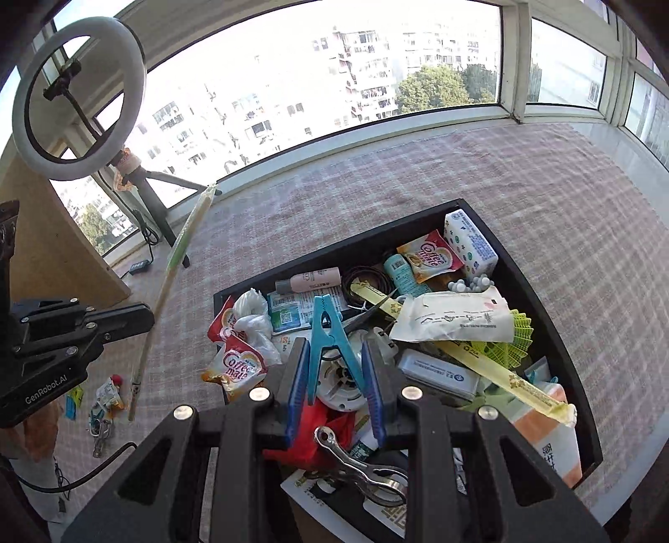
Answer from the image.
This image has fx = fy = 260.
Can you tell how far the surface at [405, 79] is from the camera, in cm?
38.1

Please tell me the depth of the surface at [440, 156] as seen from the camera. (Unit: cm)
39.0

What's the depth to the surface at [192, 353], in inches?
11.8

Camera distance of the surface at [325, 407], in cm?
18.6

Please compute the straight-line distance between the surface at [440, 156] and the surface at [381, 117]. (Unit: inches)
6.1

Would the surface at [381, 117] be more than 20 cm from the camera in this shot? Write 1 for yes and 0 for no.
1

